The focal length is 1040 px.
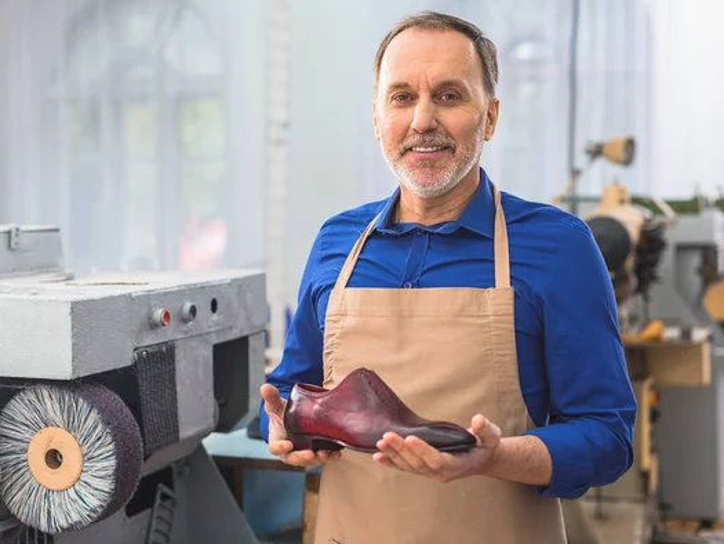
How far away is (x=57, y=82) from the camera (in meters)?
5.36

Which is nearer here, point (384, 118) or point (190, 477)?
point (384, 118)

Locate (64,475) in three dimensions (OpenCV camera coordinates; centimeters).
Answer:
(-37, 26, 131)

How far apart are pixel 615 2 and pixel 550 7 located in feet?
1.00

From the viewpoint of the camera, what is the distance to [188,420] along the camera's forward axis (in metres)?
1.55

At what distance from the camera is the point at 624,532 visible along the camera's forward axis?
9.70 feet

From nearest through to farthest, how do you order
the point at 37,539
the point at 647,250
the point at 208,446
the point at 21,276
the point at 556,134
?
the point at 37,539 < the point at 21,276 < the point at 208,446 < the point at 647,250 < the point at 556,134

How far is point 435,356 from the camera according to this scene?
119 cm

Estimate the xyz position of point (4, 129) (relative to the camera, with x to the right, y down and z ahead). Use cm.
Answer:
(-184, -74, 538)

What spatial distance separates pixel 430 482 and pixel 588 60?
12.7 feet

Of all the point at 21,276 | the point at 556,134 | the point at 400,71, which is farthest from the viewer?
the point at 556,134

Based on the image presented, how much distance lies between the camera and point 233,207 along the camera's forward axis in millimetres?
5026

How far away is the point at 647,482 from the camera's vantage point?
3.23 m

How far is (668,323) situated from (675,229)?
36 centimetres

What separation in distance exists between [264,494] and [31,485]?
90 cm

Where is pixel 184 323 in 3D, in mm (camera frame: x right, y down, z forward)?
(-262, 76, 1531)

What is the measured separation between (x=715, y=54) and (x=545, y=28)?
1.07 meters

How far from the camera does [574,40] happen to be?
13.3 feet

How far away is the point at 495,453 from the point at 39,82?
4.84 meters

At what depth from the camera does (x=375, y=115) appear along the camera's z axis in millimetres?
1266

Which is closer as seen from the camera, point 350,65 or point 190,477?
point 190,477

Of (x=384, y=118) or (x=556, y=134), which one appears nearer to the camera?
(x=384, y=118)

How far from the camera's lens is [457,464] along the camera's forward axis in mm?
1002
